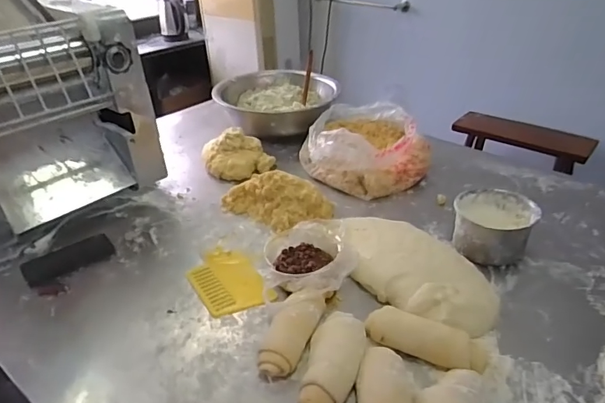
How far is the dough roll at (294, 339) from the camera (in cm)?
72.7
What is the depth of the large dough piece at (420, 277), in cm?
84.7
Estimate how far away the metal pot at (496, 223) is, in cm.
90.1
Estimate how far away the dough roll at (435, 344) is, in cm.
70.2
